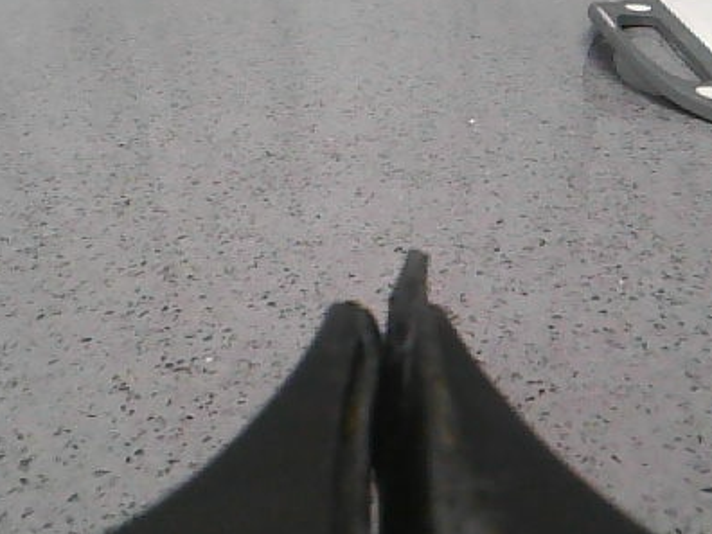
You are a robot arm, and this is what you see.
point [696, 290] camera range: 11 inches.
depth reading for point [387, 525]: 4 inches.
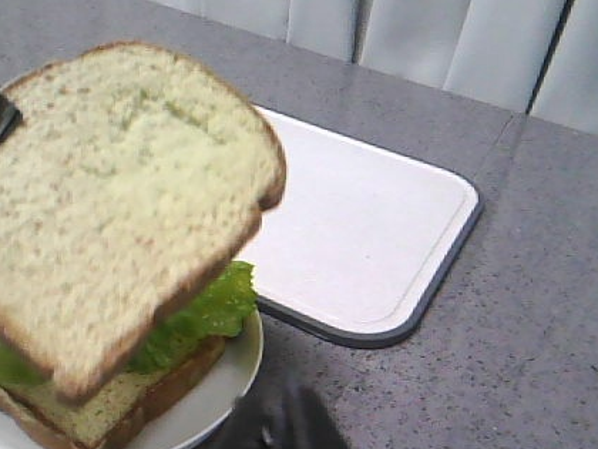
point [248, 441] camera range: 4 inches.
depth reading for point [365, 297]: 18 inches.
